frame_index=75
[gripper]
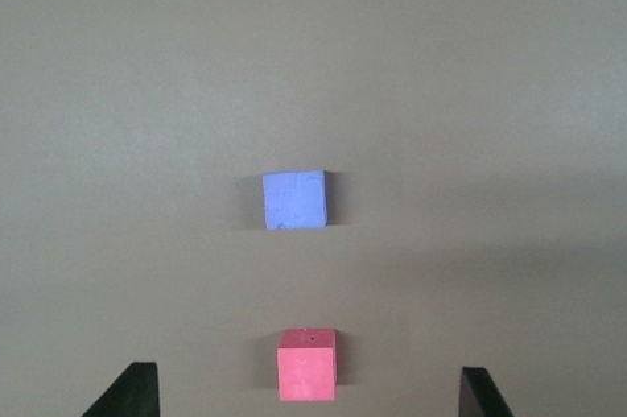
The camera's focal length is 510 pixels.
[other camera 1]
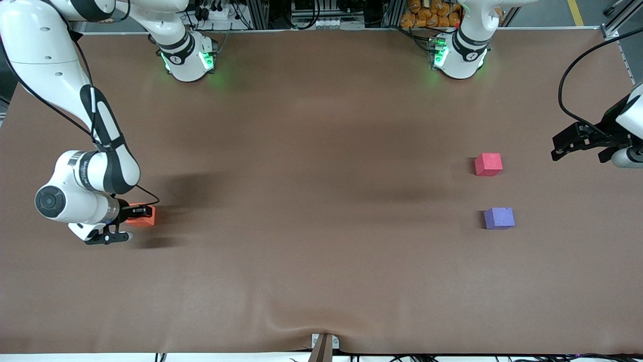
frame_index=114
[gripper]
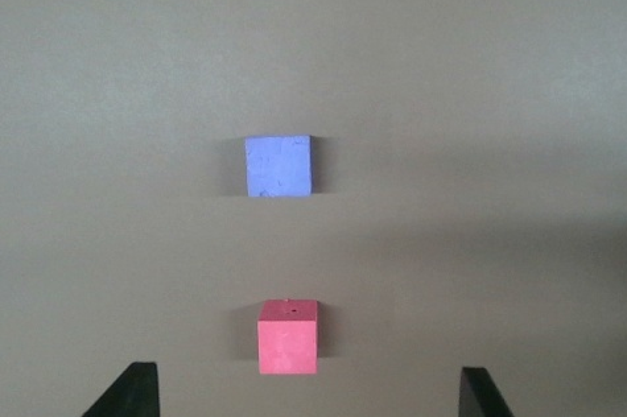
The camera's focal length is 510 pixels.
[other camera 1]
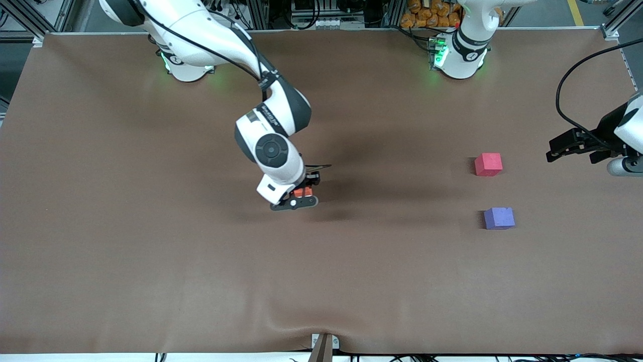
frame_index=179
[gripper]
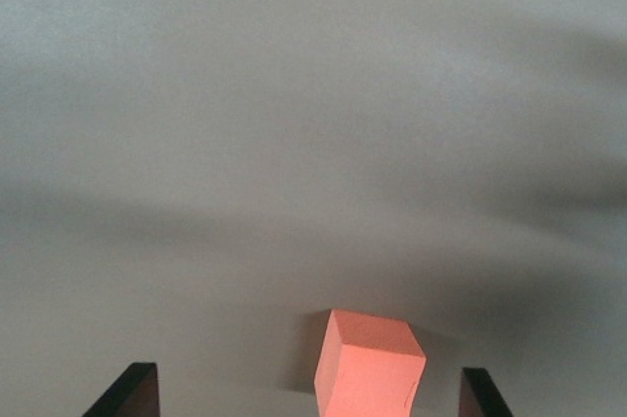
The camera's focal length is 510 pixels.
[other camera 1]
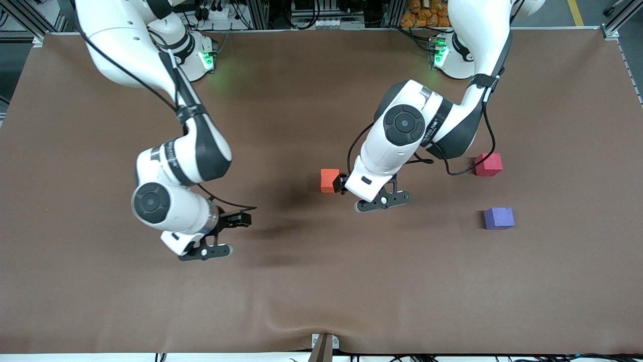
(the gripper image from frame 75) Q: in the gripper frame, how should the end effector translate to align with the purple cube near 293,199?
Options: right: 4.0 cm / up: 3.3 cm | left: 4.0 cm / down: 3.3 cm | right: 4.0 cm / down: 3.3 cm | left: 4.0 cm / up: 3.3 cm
left: 4.0 cm / up: 3.3 cm
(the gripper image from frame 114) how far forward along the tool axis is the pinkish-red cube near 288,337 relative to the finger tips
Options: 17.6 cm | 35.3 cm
35.3 cm
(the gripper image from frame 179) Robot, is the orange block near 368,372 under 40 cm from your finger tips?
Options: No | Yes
Yes
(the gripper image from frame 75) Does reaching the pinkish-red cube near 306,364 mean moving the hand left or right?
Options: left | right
left
